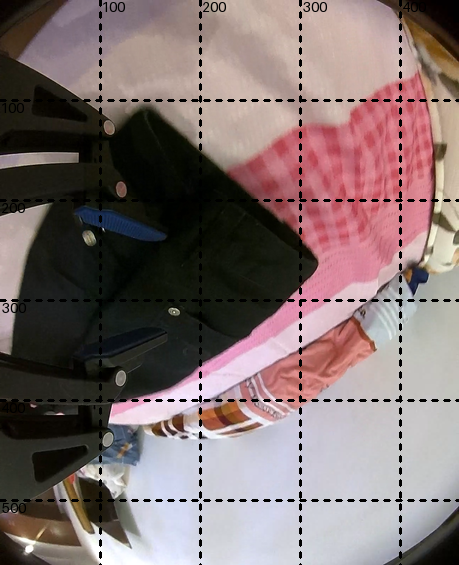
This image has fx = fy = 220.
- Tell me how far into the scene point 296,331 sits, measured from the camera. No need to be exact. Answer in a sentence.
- Point 296,331 lies at roughly 42 cm from the camera.
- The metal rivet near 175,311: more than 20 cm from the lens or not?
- No
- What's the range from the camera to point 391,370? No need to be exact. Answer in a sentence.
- Looking through the camera, point 391,370 is about 41 cm away.
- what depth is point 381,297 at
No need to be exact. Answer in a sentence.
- From the lens, point 381,297 is about 39 cm away.
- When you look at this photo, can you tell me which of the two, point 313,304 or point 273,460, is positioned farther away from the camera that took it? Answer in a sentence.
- Between point 273,460 and point 313,304, the one that lies farther from the camera is point 273,460.
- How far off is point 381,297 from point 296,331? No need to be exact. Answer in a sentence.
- The straight-line distance between point 296,331 and point 381,297 is 22 cm.
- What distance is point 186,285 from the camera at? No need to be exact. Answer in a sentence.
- The estimated depth of point 186,285 from the camera is 16 cm.
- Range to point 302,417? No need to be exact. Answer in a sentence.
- The scene depth at point 302,417 is 53 cm.
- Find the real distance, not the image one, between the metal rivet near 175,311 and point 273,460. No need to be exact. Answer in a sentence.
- The vector from the metal rivet near 175,311 to point 273,460 has a length of 68 cm.
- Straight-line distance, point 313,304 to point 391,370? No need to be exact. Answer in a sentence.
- The direct distance between point 313,304 and point 391,370 works out to 35 cm.
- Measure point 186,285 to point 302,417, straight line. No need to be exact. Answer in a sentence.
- The vector from point 186,285 to point 302,417 has a length of 61 cm.
